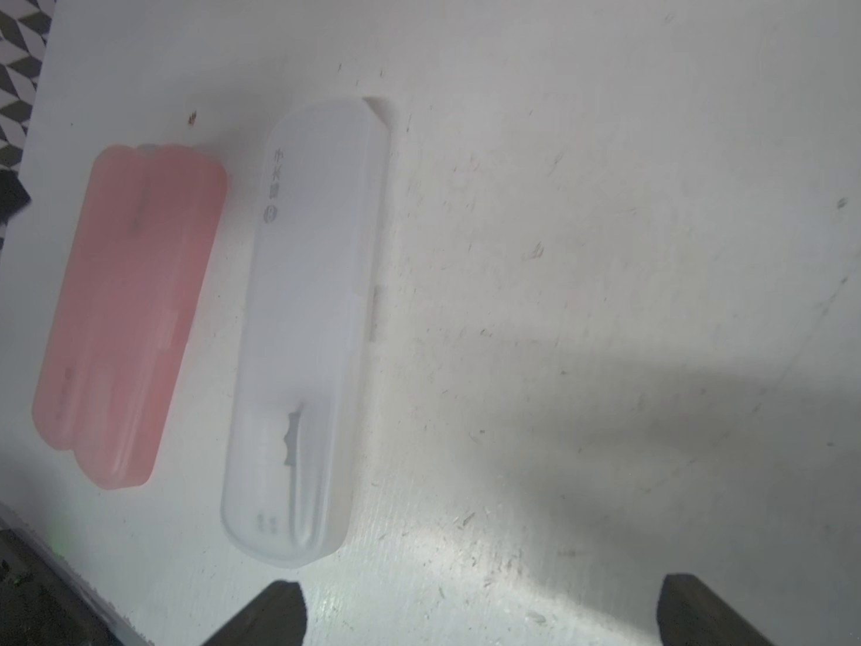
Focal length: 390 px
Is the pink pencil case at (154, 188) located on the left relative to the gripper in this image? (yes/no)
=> Yes
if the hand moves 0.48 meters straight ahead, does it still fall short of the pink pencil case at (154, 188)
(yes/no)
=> No
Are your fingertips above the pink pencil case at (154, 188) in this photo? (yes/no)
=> No
